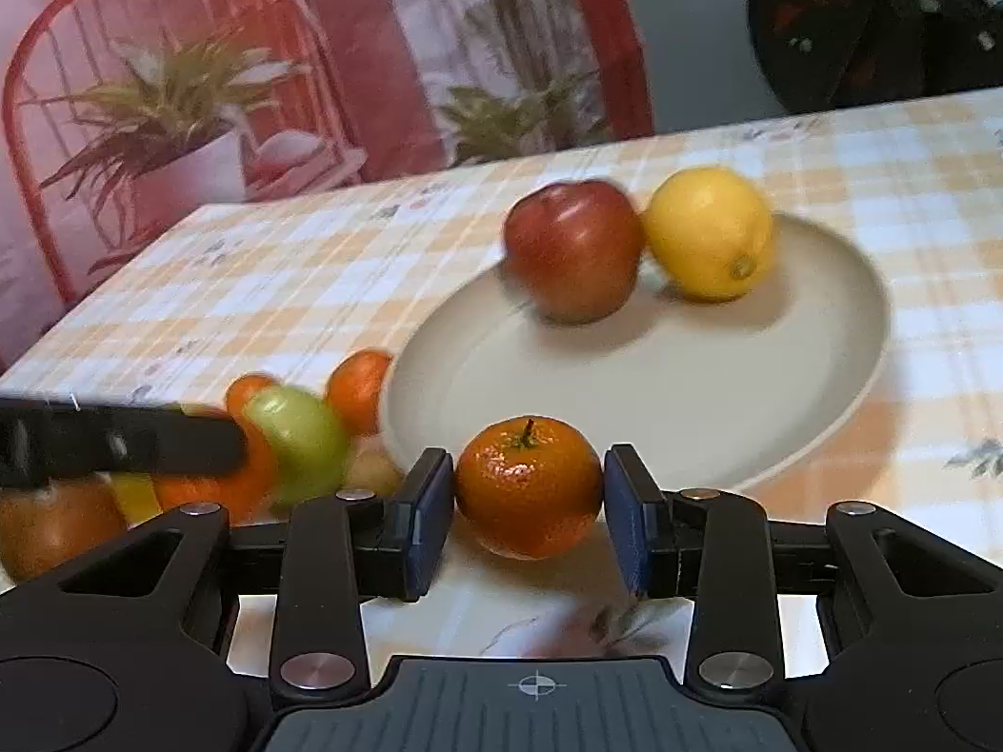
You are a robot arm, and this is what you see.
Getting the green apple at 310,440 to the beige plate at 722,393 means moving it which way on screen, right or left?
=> Right
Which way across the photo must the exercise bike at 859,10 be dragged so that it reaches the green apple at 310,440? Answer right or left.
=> Left
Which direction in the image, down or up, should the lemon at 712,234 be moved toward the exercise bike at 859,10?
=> Up
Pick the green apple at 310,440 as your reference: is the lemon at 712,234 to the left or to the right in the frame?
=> Right
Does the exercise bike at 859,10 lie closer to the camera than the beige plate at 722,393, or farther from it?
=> Farther
